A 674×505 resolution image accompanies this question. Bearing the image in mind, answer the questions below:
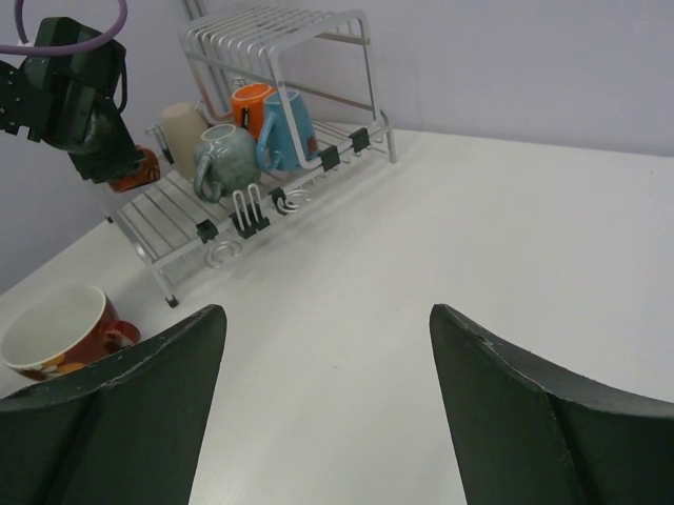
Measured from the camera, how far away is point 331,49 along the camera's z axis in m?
0.751

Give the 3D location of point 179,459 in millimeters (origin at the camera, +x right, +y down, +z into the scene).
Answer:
(-40, 52, 105)

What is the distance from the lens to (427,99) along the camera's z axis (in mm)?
717

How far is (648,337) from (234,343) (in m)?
0.423

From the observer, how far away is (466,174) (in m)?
0.634

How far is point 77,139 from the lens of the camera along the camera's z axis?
15.95 inches

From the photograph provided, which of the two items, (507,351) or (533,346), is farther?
(533,346)

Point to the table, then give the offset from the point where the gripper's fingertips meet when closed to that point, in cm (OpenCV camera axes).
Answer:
(507, 233), offset (22.0, -4.9, 37.4)

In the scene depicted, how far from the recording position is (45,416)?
56 millimetres

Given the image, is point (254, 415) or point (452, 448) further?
point (254, 415)

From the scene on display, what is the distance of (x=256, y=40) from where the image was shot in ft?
1.709

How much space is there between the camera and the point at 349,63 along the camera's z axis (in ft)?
2.463

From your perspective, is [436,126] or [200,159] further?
[436,126]

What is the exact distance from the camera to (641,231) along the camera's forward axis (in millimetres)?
481

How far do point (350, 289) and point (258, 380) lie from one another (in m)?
0.151

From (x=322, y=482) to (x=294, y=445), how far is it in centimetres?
4.3

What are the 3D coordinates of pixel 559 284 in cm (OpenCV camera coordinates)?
(24.4, 3.1, 45.0)

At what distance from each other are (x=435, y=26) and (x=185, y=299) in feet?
1.794
